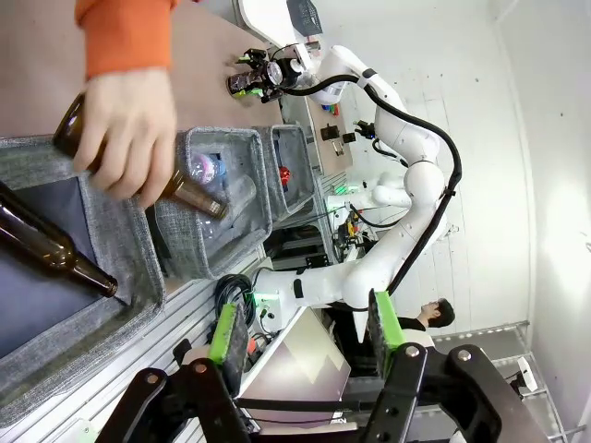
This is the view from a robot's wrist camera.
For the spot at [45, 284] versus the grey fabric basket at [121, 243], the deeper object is the grey fabric basket at [121, 243].
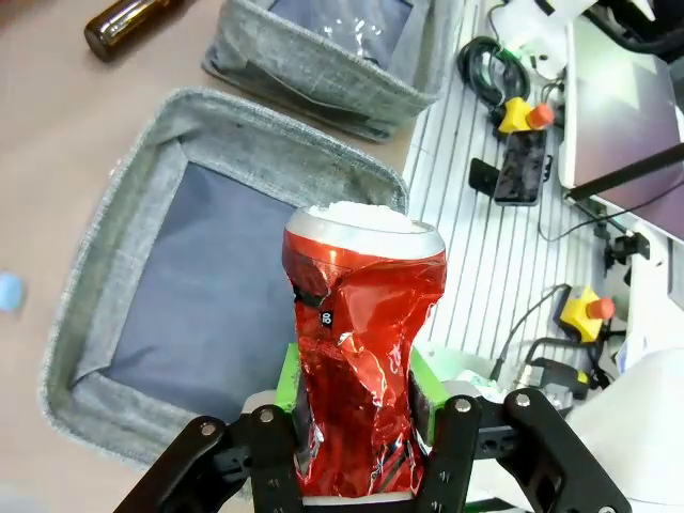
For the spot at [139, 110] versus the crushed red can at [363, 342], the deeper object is the spot at [139, 110].
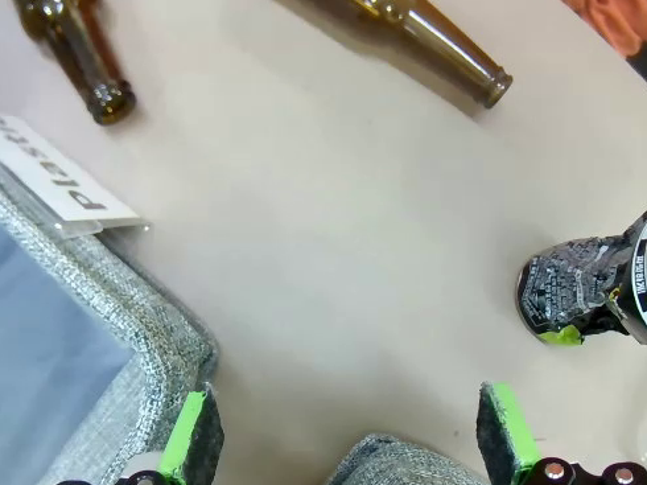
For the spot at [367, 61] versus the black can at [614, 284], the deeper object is the spot at [367, 61].
